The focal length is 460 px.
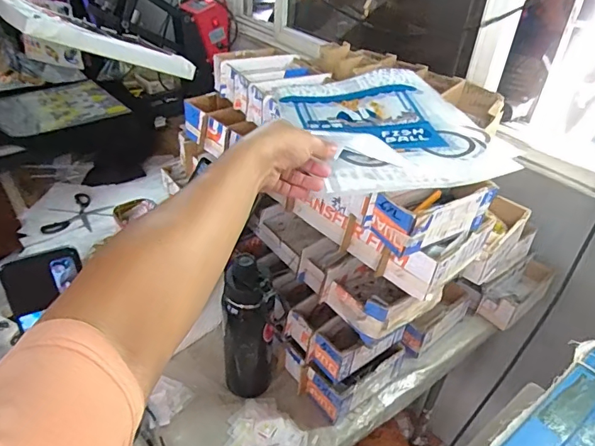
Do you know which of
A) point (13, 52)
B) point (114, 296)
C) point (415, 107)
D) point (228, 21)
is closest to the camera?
point (114, 296)

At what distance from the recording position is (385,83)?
0.814 m

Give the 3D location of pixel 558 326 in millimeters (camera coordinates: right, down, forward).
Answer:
(538, 215, 941)

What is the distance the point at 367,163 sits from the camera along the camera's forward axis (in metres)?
0.613

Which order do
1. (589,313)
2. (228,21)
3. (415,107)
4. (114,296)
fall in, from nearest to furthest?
(114,296) < (415,107) < (589,313) < (228,21)

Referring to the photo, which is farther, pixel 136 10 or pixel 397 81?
pixel 136 10

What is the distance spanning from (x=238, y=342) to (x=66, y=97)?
4.328 ft

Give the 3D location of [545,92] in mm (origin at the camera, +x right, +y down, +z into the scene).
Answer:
(550, -289, 1012)

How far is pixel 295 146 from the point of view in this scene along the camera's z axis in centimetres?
47.1

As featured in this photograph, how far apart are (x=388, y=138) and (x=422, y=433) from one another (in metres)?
1.167

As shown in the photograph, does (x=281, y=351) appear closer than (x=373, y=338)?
No

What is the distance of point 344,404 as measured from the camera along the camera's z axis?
28.37 inches

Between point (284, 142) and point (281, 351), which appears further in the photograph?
point (281, 351)

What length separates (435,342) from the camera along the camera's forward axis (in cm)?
89.4

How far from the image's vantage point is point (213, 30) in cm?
167.2

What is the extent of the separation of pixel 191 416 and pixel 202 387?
55mm

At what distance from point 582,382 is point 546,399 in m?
0.064

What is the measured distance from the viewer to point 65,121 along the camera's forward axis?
4.699ft

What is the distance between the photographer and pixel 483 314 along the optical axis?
0.926 metres

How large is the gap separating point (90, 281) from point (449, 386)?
134.2 centimetres

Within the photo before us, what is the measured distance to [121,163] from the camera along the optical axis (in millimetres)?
1565

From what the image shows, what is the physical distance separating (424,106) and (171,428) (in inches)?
26.31

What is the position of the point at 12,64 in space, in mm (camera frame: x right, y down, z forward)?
(-1467, -818, 2351)
